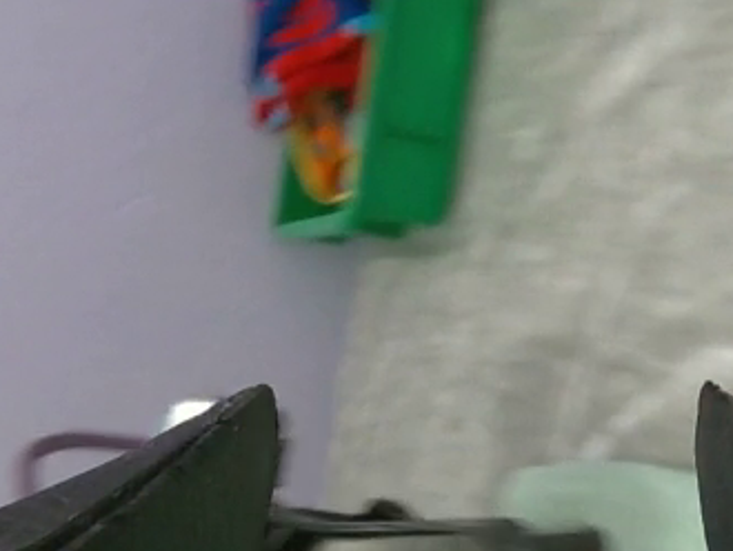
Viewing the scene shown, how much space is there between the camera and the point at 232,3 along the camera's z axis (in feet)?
2.411

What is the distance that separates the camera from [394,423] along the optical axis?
559mm

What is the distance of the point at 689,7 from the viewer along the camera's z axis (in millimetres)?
318

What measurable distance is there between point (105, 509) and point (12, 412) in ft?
2.136

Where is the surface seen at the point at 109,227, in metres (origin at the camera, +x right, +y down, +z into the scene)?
(-0.194, -0.036, 0.714)

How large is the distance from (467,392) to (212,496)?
0.343 meters

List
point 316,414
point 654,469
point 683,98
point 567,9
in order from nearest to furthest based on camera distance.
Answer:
point 654,469, point 683,98, point 567,9, point 316,414

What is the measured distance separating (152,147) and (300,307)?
0.171 meters

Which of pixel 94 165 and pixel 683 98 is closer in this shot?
pixel 683 98

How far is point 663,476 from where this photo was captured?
0.930 feet

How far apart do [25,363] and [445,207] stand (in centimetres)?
36.2

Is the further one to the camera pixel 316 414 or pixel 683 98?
pixel 316 414

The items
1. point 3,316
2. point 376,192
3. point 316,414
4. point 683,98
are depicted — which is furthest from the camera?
point 316,414

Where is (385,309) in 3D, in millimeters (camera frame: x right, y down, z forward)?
(14, 24, 613)

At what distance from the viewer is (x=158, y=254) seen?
0.724 metres

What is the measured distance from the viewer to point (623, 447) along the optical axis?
311mm

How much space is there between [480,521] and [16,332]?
0.526 metres

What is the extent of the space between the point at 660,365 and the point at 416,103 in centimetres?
26.6

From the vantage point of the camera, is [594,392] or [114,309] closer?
[594,392]

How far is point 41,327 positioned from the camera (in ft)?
2.306

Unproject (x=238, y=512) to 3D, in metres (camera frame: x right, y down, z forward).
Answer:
(-0.018, 0.035, 0.132)

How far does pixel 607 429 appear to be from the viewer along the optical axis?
32.3cm

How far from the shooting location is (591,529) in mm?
307
